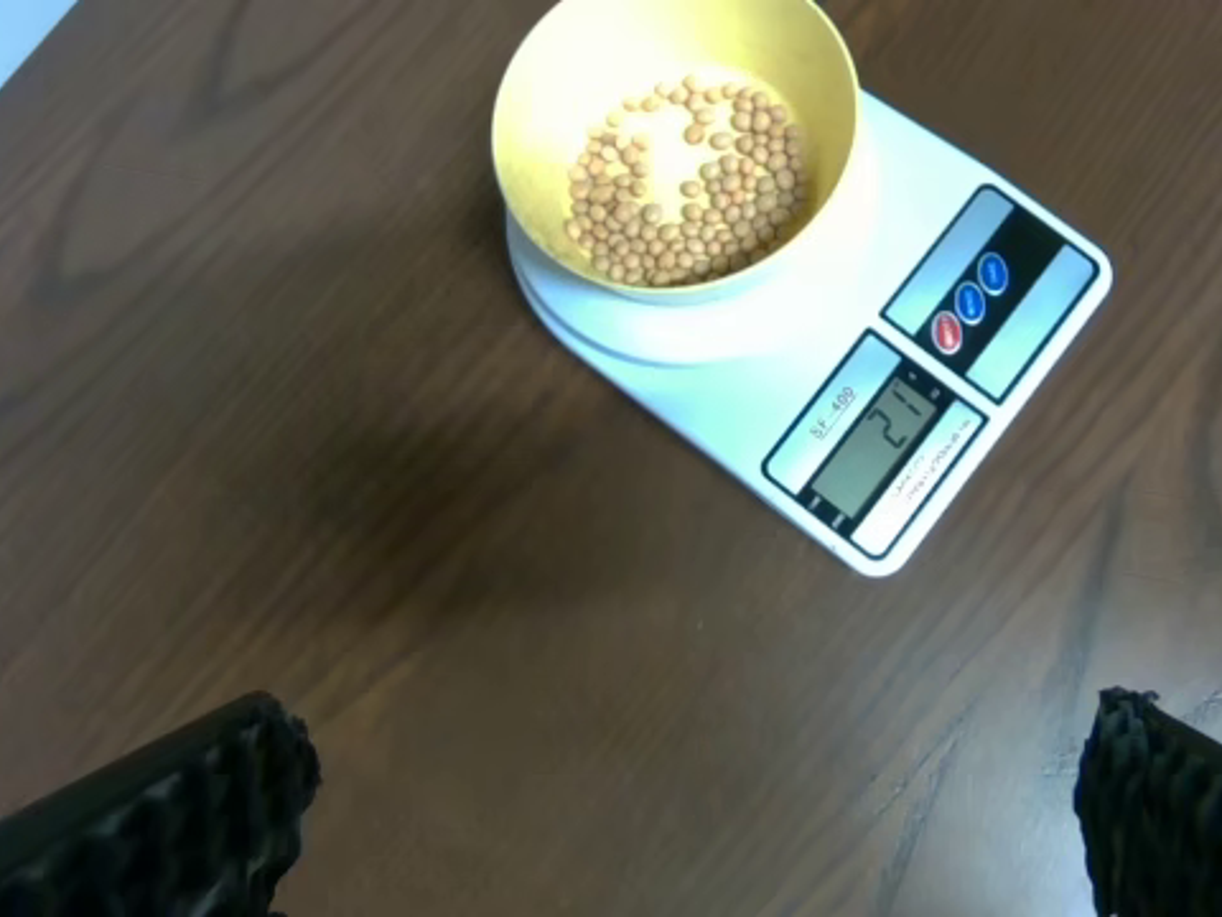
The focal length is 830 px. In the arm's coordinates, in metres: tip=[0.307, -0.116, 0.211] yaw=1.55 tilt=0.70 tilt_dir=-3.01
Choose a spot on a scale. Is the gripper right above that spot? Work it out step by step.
Scale: pixel (851, 378)
Going straight down, the gripper lands at: (770, 689)
Offset right in the image ≈ 0.031 m
Offset up in the image ≈ 0.112 m
Image right, in the arm's axes = (cos(yaw), sin(yaw)) = (cos(1.55), sin(1.55)) = (0.021, 1.000)
Image up, in the arm's axes = (-sin(yaw), cos(yaw)) = (-1.000, 0.021)
Move = offset right * image right + offset up * image up = 0.031 * (0.021, 1.000) + 0.112 * (-1.000, 0.021) = (-0.111, 0.033) m
Target = tip + move = (0.307, -0.116) + (-0.111, 0.033) = (0.196, -0.083) m
Length of the move = sqrt((-0.111)^2 + 0.033^2) = 0.116 m
Lined up (within 0.02 m)? 0.116 >= 0.02, so no
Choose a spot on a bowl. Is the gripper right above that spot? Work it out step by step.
Bowl: pixel (607, 47)
Going straight down, the gripper lands at: (770, 689)
Offset right in the image ≈ -0.054 m
Offset up in the image ≈ 0.221 m
Image right, in the arm's axes = (cos(yaw), sin(yaw)) = (cos(1.55), sin(1.55)) = (0.021, 1.000)
Image up, in the arm's axes = (-sin(yaw), cos(yaw)) = (-1.000, 0.021)
Move = offset right * image right + offset up * image up = -0.054 * (0.021, 1.000) + 0.221 * (-1.000, 0.021) = (-0.222, -0.049) m
Target = tip + move = (0.307, -0.116) + (-0.222, -0.049) = (0.085, -0.165) m
Length of the move = sqrt((-0.222)^2 + (-0.049)^2) = 0.227 m
Lined up (within 0.02 m)? 0.227 >= 0.02, so no
